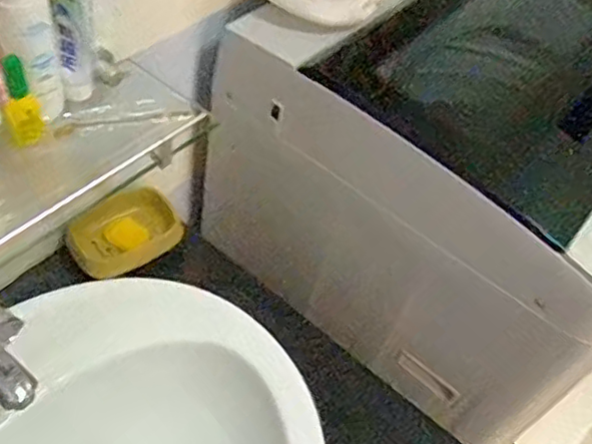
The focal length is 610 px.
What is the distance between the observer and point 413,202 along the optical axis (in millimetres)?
737

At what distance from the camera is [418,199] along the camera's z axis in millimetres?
731

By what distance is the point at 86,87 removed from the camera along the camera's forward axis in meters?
0.646

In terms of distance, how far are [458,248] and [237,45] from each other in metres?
0.373

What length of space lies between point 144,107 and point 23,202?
16.8cm

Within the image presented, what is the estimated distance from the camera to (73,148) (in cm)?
62.0

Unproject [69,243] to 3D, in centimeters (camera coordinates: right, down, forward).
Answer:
(-29.9, 2.8, 78.2)

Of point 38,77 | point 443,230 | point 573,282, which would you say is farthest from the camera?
point 443,230

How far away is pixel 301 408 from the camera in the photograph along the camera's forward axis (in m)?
0.746

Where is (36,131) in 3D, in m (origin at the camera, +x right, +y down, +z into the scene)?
(-0.250, -0.086, 0.561)

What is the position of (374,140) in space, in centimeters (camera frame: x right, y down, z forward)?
(8.9, -9.5, 72.3)

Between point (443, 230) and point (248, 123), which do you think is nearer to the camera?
point (443, 230)

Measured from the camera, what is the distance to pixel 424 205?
0.729 metres

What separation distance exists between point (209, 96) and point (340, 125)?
0.706ft

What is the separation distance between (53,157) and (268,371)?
36.3cm

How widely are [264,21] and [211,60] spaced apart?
0.100 metres

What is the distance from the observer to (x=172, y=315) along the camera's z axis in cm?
77.2

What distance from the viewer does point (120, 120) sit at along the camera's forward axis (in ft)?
2.066

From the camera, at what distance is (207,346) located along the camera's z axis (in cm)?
75.9

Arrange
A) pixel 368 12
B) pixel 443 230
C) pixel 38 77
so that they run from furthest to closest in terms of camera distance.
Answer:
pixel 368 12 → pixel 443 230 → pixel 38 77

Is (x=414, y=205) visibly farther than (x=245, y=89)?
No

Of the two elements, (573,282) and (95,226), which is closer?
(573,282)
